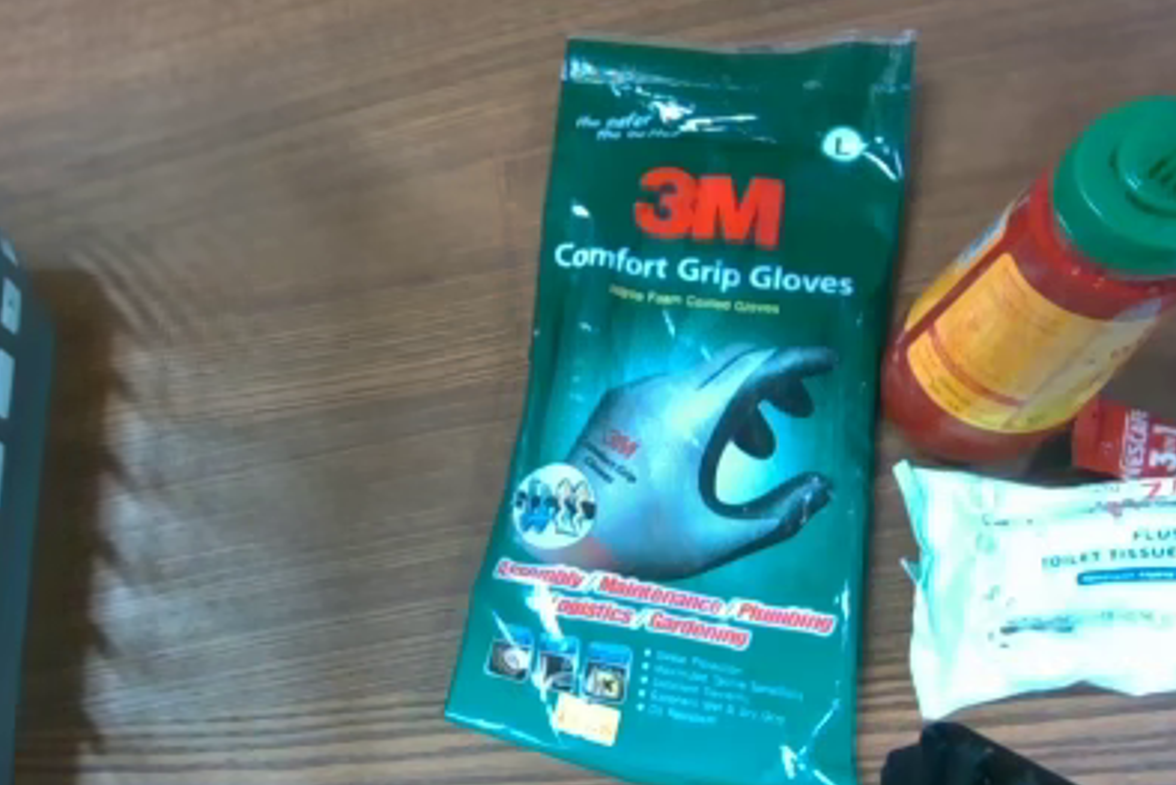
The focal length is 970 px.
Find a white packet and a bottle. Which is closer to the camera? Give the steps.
White packet: pixel (1138, 589), depth ≈ 29.6 cm
Bottle: pixel (1031, 320), depth ≈ 25.7 cm
Compare the depths: 25.7 < 29.6
Answer: bottle
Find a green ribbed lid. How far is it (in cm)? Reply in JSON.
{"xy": [1165, 177], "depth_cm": 21.0}
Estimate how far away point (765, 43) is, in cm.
41.8
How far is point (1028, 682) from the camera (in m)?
0.304
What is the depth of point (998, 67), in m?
0.395
